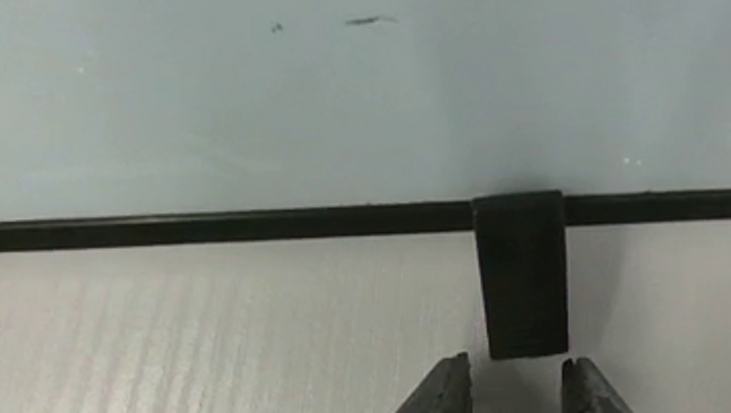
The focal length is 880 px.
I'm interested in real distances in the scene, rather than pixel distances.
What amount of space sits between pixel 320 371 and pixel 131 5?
68mm

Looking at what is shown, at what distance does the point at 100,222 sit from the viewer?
170 mm

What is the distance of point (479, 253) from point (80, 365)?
0.244 feet

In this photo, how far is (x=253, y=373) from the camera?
0.528 feet

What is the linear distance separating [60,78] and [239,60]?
0.097ft

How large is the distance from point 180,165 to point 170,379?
1.49 inches

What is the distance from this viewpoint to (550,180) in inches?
5.94

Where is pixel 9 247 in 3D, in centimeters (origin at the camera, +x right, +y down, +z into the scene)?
(-6.3, 0.8, 17.2)

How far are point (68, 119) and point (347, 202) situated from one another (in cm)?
4.7

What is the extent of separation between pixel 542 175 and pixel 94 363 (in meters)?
0.086

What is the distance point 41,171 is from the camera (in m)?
0.164

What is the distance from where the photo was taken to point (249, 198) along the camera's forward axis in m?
0.163

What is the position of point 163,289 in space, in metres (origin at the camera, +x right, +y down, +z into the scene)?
(-0.035, 0.015, 0.166)

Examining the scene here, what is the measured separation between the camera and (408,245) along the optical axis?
0.162 meters

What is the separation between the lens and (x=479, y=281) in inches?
5.90

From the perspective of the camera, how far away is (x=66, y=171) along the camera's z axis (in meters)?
0.164

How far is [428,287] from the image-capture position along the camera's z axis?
0.160 metres

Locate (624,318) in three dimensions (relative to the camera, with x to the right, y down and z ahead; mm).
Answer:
(47, 20, 154)
